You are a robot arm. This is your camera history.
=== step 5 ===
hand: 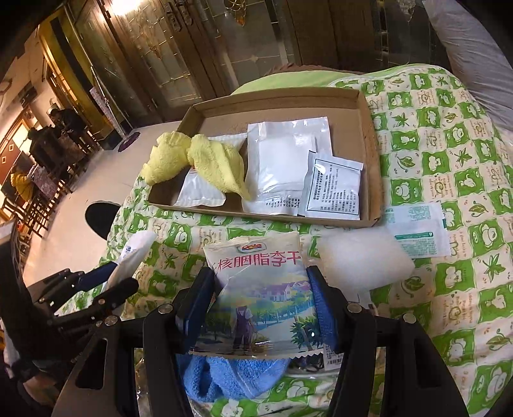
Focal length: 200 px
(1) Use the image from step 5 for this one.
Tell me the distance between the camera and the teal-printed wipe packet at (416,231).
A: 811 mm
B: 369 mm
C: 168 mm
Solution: C
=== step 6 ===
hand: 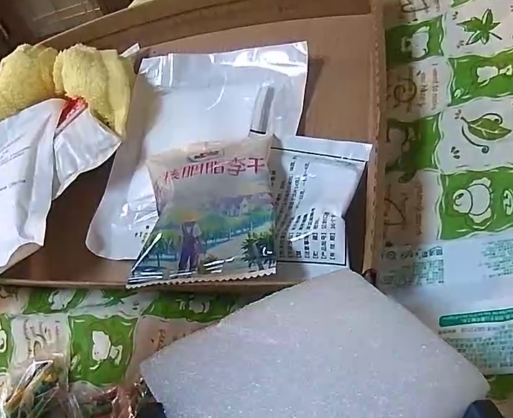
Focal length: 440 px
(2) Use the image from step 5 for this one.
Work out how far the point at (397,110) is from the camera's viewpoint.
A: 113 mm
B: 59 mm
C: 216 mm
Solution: C
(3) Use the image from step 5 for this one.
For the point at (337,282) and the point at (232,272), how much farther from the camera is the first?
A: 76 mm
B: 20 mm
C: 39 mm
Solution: C
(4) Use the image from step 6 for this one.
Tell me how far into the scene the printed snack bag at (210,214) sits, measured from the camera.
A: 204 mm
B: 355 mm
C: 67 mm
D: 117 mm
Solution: A
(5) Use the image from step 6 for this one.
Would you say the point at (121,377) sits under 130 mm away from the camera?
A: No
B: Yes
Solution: A
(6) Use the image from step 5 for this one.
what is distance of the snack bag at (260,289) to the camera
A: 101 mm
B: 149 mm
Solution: A
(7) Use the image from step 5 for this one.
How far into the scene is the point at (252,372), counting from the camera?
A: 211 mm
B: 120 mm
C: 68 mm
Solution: B
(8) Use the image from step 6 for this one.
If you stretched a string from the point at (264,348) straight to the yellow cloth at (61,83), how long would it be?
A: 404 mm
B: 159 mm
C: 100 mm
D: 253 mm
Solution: D
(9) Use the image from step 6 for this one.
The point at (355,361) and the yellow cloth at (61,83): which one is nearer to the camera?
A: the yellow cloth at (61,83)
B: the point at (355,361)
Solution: B
